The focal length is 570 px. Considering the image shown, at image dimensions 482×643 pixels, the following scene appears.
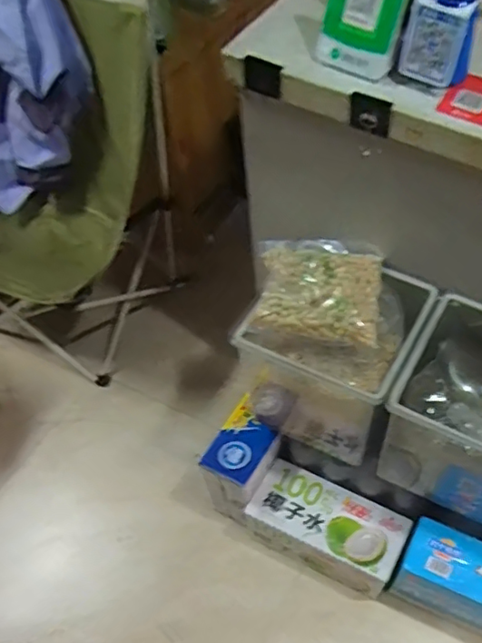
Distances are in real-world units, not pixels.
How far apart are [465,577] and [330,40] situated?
100.6cm

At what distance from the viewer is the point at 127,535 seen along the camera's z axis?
4.957ft

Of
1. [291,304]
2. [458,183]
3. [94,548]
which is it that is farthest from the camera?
[94,548]

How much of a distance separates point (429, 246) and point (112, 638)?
116.0 centimetres

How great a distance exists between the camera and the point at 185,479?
1.612m

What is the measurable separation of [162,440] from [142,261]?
0.523 meters

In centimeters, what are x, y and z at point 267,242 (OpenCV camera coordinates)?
(5.8, -14.5, 117.2)

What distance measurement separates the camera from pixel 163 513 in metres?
1.540

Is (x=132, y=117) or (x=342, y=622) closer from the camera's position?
(x=342, y=622)

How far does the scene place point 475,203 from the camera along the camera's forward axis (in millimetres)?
947

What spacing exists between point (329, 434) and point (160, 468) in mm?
554

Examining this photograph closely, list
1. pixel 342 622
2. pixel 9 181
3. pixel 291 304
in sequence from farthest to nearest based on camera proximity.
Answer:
pixel 9 181, pixel 342 622, pixel 291 304

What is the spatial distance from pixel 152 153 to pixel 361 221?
0.749 meters

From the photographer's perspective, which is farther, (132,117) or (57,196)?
(57,196)

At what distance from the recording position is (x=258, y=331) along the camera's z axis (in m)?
1.059

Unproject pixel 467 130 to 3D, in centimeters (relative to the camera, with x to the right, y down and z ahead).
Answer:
(32.7, -26.8, 84.2)

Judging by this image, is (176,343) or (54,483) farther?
(176,343)

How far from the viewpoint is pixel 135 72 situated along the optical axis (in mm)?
1469

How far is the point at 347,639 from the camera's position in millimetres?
1232

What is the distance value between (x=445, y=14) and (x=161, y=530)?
1.274 metres

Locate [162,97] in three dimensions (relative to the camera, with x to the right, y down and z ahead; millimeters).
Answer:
(-177, -523, 1567)

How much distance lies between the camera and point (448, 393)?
3.213 feet

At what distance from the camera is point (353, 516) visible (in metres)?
1.238
